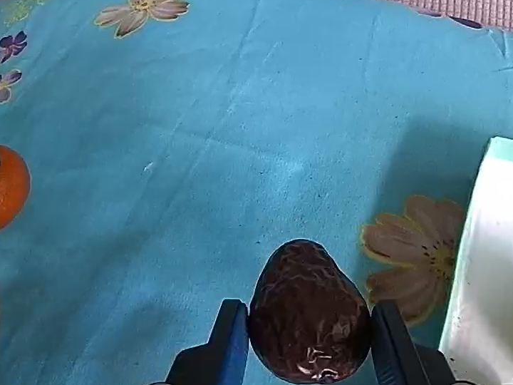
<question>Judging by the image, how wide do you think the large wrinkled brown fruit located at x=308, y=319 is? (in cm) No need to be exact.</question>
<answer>Just about 3 cm.</answer>
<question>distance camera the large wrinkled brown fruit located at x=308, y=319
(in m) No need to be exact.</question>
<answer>Roughly 0.11 m from the viewpoint.</answer>
